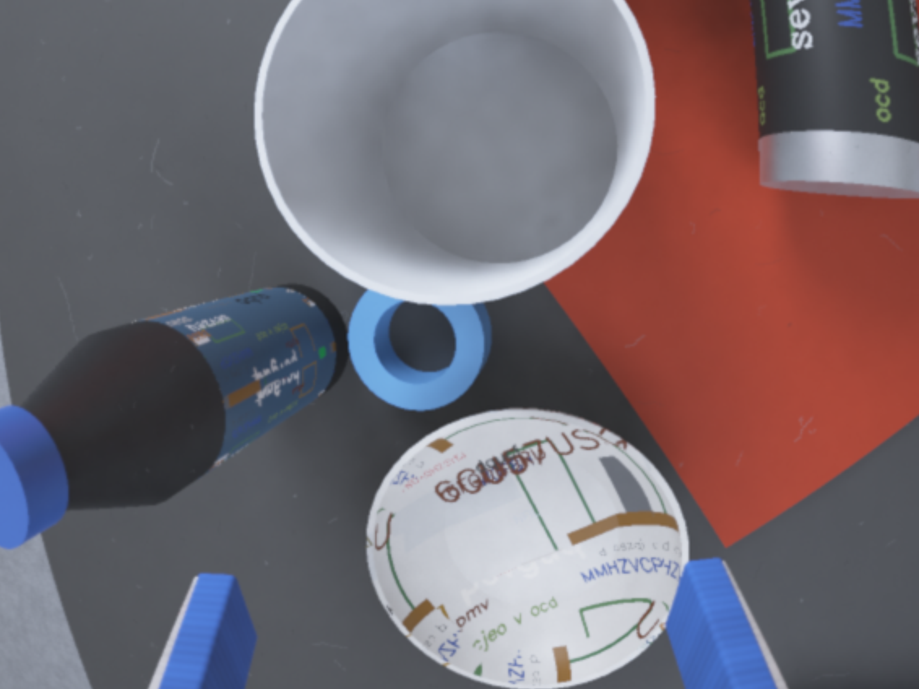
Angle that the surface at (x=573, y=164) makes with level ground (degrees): 0
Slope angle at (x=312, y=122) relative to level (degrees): 89
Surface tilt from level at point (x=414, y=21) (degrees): 89
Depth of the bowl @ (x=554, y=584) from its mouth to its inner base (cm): 2.7
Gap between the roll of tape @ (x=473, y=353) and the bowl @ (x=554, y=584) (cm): 1.0
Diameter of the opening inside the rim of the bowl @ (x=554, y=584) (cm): 11.9
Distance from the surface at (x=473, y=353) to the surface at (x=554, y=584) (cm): 10.7
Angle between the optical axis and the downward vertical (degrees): 16
